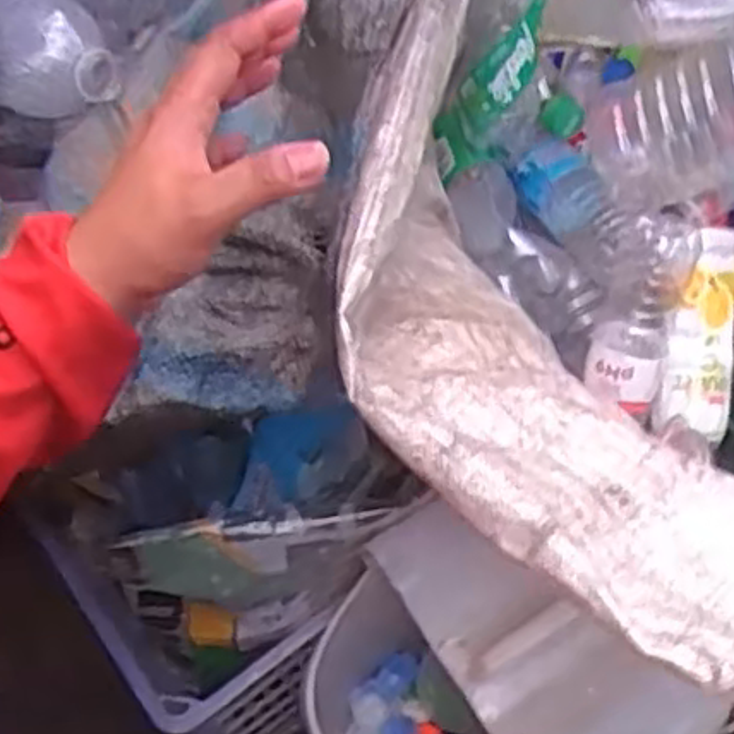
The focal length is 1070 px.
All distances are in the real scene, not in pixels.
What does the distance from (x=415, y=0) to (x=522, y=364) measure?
219 millimetres

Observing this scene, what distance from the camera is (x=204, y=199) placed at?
39.6 centimetres

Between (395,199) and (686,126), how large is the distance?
1.319 feet

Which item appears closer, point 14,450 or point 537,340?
point 14,450

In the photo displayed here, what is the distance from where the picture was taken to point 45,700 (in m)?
0.986

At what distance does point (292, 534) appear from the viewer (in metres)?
0.661

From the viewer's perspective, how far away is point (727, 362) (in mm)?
861

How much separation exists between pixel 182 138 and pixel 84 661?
713mm

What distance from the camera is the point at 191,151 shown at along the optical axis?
0.416m

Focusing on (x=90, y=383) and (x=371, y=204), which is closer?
(x=90, y=383)

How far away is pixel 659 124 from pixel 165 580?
0.501 m

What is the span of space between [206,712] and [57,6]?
479 millimetres

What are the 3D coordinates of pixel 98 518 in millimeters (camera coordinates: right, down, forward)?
(-172, 98, 686)

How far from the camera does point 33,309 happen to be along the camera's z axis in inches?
15.70

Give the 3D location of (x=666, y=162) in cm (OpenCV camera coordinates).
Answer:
(23.7, -16.1, 85.6)

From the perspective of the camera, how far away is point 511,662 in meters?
0.690

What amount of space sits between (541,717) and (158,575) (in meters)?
0.259

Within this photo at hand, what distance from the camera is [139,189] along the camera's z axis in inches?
16.15

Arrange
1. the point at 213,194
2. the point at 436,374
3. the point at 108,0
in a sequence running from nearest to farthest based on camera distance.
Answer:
the point at 213,194 → the point at 436,374 → the point at 108,0

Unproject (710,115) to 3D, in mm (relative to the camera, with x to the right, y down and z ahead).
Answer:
(260, -189, 820)

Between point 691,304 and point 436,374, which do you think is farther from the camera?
point 691,304

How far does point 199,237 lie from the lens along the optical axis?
0.401 metres

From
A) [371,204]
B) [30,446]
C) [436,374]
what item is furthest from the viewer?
[436,374]
